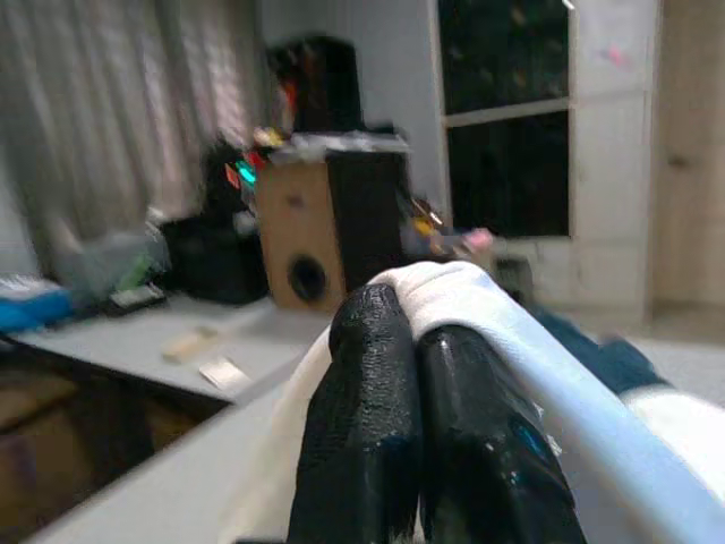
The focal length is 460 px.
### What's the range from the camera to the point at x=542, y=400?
8.1 cm

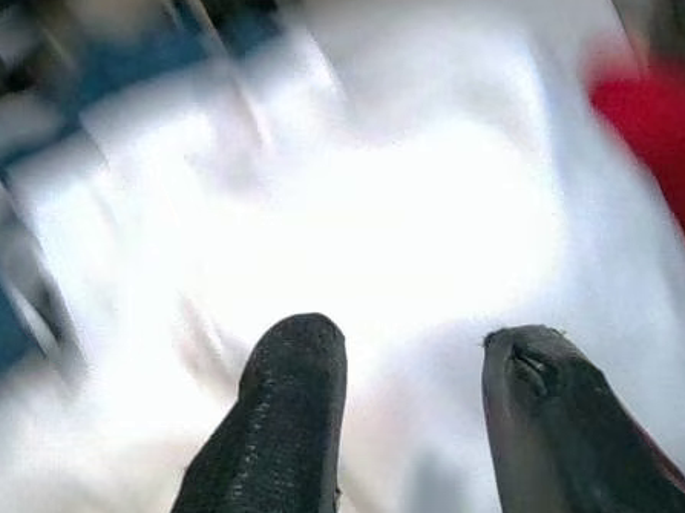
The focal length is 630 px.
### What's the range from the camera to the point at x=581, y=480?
6.1 cm

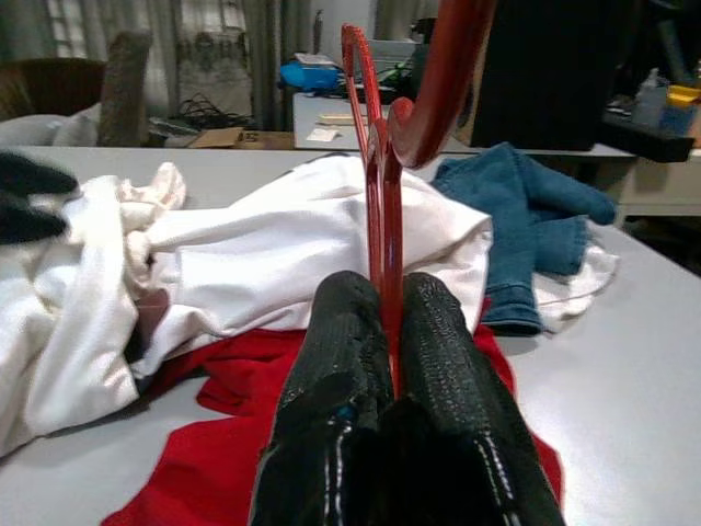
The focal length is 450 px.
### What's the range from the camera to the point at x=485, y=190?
43.5 cm

